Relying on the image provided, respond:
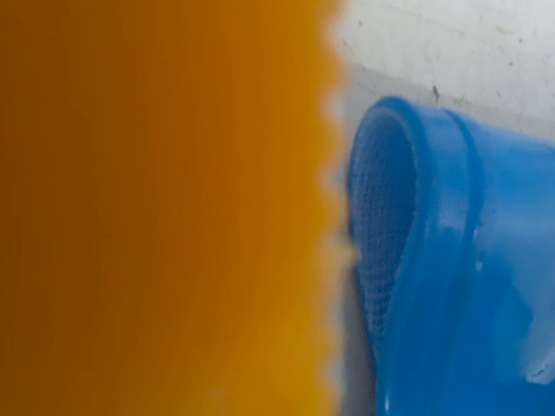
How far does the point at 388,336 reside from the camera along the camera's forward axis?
0.264 ft

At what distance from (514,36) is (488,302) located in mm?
75

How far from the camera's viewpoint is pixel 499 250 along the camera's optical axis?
78 mm

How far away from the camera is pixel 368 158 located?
0.286 ft

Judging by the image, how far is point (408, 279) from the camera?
76 millimetres

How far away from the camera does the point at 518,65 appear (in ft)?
0.387

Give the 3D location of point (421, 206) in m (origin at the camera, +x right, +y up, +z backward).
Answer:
(0.024, 0.000, -0.073)

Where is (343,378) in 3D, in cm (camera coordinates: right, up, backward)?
(1.3, -3.2, -9.1)

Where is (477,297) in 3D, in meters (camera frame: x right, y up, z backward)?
(0.037, -0.015, -0.079)

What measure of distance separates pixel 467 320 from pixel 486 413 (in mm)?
24

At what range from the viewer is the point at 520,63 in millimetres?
119

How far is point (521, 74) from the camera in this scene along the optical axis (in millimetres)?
119

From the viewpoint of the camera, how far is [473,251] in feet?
0.249

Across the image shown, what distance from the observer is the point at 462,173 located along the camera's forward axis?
7.5cm
